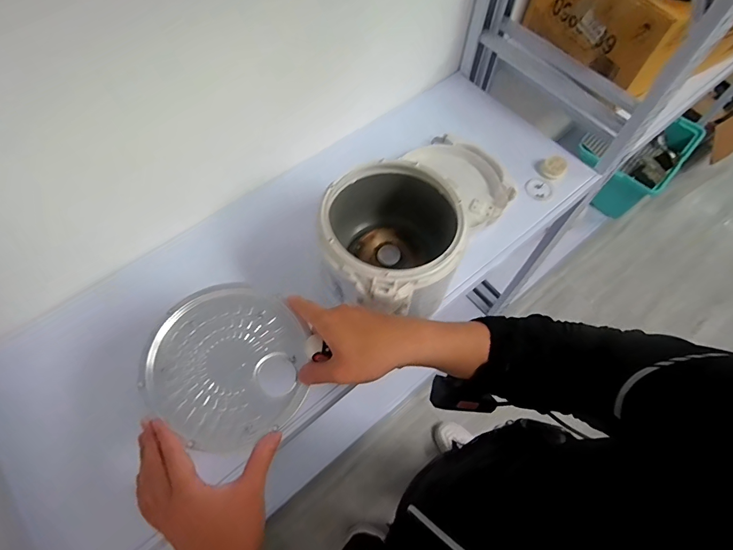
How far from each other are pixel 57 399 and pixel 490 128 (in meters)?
1.01

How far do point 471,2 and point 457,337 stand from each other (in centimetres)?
80.7

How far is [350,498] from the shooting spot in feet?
4.97

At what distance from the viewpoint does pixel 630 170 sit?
5.644 ft

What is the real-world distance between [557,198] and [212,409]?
89.9 cm

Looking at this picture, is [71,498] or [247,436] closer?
[247,436]

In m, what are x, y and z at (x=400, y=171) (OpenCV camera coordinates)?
(0.050, -0.149, 0.600)

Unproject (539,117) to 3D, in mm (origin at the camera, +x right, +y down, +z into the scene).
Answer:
(431, -391, 1033)

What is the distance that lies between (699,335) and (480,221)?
2008 millimetres

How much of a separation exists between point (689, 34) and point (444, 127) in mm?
502

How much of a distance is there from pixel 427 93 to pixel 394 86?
8.4 cm

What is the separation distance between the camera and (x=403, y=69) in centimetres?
102.4

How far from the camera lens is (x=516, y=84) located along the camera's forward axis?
3.328ft

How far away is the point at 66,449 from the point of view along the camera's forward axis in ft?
1.97

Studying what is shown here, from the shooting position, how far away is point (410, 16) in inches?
36.74

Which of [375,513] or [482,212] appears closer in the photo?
[482,212]

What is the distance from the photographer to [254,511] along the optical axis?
1.275ft

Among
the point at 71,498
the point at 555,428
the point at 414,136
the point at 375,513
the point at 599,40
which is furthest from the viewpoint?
the point at 375,513

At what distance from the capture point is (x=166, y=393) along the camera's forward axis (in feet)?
1.46

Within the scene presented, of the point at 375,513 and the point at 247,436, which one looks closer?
the point at 247,436

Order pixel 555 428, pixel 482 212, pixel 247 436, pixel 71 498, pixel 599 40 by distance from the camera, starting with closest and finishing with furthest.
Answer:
1. pixel 247 436
2. pixel 555 428
3. pixel 71 498
4. pixel 482 212
5. pixel 599 40

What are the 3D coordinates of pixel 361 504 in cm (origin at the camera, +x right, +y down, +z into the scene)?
(-1.7, 83.4, 151.6)

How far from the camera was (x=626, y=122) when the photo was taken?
31.56 inches
